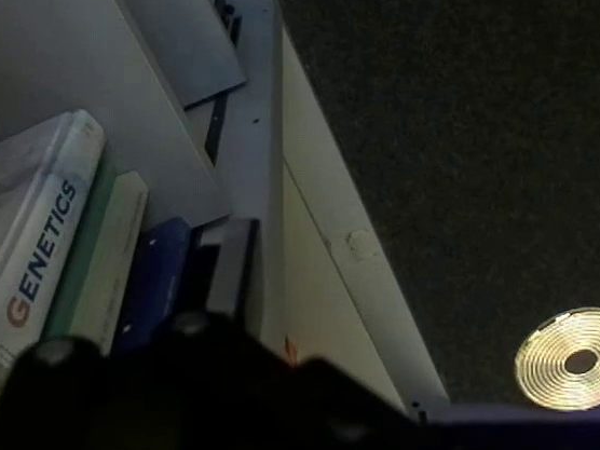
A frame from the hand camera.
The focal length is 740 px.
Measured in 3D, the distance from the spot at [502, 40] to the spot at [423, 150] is 0.27 metres.
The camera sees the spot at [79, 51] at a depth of 0.56 metres.
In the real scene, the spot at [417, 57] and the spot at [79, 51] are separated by 0.94 metres, point to point.
